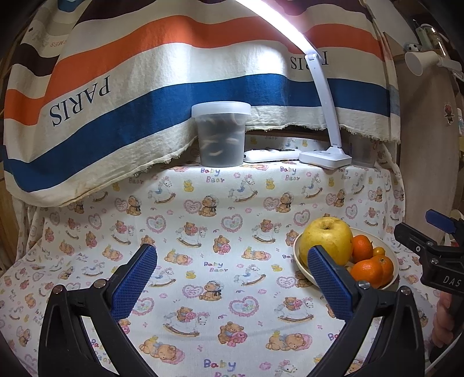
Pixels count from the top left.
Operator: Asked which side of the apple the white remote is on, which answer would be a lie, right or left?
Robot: Right.
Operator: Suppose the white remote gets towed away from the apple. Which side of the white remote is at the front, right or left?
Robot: Left.
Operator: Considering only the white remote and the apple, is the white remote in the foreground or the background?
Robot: The background.
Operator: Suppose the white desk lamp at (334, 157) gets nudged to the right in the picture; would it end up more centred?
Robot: No.
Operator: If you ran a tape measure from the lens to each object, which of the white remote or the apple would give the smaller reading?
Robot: The apple.
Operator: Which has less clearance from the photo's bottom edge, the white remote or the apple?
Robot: The apple.
